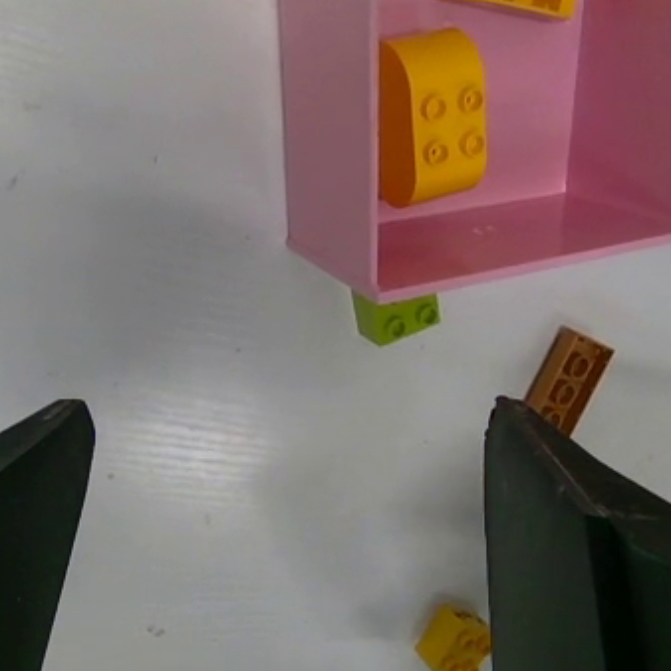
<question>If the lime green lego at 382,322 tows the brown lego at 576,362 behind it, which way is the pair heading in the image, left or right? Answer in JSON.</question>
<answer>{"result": "left"}</answer>
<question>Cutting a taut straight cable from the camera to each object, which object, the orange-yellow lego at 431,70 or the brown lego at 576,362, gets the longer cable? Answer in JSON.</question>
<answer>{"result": "the brown lego"}</answer>
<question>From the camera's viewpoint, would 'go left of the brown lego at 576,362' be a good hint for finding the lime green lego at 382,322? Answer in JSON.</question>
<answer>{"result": "yes"}</answer>
